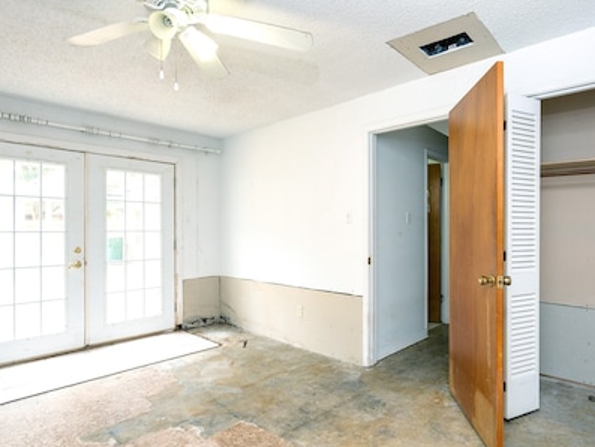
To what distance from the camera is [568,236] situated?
8.73 feet

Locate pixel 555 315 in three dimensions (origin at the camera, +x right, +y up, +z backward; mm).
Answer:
(2080, -744, -2691)

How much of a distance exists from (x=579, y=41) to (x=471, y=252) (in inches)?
56.5

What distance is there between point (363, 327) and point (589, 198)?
211cm

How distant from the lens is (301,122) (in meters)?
3.94

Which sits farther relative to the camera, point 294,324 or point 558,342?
point 294,324

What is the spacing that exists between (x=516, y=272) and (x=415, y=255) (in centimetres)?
173

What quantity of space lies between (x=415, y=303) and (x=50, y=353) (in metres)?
3.67

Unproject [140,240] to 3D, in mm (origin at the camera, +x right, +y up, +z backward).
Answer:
(-1728, -206, -4484)

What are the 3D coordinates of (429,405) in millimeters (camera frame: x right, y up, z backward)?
(942, -1282, -2466)

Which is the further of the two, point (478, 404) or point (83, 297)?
point (83, 297)

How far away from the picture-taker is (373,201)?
328 cm

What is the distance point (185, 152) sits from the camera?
4.81 m

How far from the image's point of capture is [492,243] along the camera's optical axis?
188 centimetres

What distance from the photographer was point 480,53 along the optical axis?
93.4 inches

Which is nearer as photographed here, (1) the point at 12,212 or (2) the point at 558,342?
(2) the point at 558,342

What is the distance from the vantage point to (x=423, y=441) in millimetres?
2053

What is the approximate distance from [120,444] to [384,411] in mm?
1615

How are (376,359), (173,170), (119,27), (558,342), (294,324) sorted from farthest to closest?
(173,170), (294,324), (376,359), (558,342), (119,27)

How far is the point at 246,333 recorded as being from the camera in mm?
4525

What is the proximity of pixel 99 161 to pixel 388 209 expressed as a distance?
10.0 ft

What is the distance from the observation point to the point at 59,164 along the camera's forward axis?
4001mm

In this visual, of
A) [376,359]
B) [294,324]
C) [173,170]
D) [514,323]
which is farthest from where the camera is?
[173,170]
